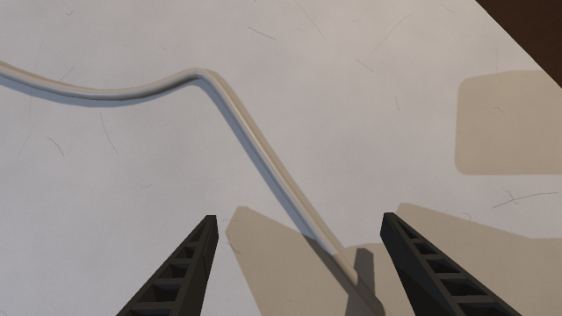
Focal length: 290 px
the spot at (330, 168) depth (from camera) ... 0.14 m
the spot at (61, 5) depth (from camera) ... 0.15 m
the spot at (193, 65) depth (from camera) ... 0.14 m
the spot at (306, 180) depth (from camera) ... 0.13 m
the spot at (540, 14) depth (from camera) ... 1.27 m
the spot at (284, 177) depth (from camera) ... 0.13 m
